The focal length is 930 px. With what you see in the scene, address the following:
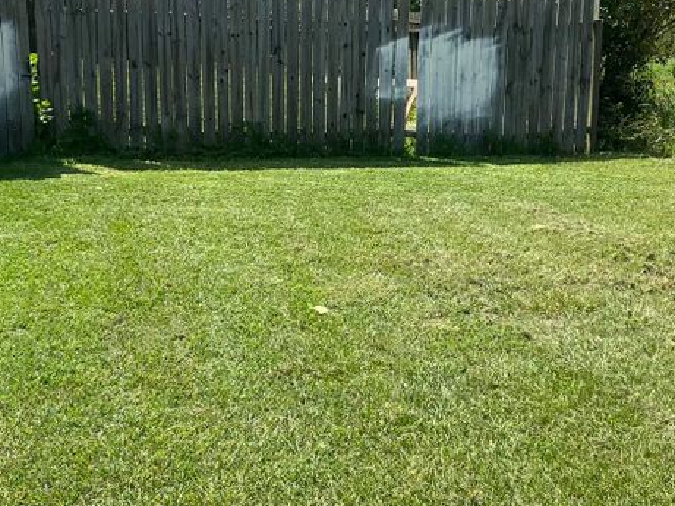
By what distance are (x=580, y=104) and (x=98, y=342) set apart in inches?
322

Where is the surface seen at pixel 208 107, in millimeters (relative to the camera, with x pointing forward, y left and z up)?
(10089, 1387, 1573)

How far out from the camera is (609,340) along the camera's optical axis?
4.24 meters

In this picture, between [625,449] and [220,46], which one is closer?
[625,449]

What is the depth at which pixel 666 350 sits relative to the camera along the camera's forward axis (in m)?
4.12

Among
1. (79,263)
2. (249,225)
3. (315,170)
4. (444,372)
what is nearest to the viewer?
(444,372)

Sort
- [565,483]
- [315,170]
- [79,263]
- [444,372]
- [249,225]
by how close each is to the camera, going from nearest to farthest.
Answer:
[565,483]
[444,372]
[79,263]
[249,225]
[315,170]

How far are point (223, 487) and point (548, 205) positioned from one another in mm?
4866

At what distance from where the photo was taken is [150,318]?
14.6 feet

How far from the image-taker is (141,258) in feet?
18.0

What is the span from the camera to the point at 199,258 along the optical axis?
5.49 meters

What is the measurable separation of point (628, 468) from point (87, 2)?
8.19 metres

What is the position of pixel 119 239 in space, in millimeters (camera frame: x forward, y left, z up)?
(5944, 1378, 88)

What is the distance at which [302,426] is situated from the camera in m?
3.35

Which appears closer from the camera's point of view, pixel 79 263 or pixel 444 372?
pixel 444 372

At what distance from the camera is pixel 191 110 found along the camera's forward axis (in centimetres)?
1004

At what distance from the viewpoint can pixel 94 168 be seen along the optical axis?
30.2 feet

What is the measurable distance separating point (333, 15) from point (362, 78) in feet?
2.49

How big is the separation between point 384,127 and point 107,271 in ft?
19.4

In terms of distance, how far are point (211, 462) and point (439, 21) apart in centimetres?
828

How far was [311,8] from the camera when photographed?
1010 centimetres

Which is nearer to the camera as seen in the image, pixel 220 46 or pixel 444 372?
pixel 444 372

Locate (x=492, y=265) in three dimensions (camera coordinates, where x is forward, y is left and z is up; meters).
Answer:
(5.39, -0.91, -0.07)
